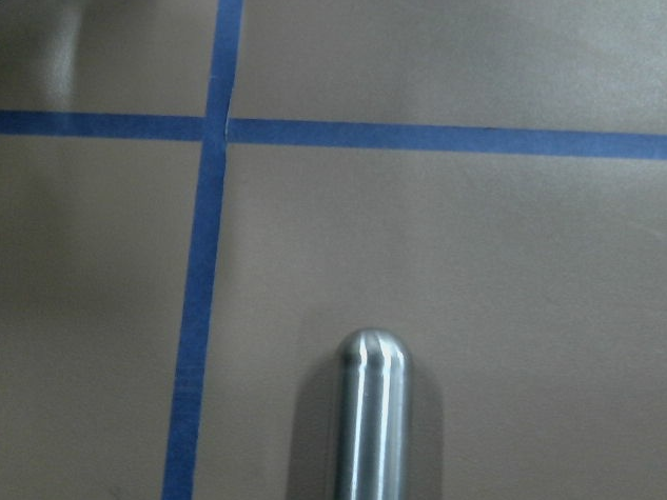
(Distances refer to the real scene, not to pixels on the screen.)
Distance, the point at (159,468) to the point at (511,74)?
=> 18.4 centimeters
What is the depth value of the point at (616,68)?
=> 18.1 centimeters
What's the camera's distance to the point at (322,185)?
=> 17.5 centimeters
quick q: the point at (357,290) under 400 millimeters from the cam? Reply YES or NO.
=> YES
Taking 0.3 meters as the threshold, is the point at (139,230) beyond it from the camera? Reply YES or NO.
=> NO
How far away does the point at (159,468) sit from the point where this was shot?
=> 15.6 centimeters
